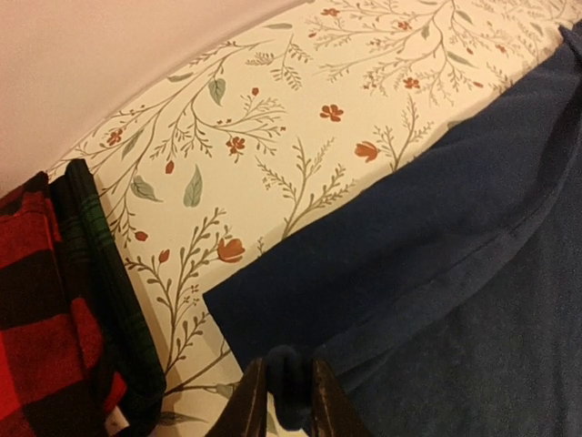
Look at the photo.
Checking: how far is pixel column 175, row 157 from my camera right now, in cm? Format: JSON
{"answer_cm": 20.7}
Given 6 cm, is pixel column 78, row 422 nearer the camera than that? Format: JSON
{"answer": false}
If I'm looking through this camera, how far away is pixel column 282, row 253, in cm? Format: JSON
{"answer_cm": 16.0}
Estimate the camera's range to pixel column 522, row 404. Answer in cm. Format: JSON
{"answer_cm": 11.6}
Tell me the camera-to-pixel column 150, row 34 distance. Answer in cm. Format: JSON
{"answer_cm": 23.1}
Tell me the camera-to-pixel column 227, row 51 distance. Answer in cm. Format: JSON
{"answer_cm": 25.3}
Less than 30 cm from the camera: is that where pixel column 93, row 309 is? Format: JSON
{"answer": true}
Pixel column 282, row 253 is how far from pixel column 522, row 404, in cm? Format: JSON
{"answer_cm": 16.5}
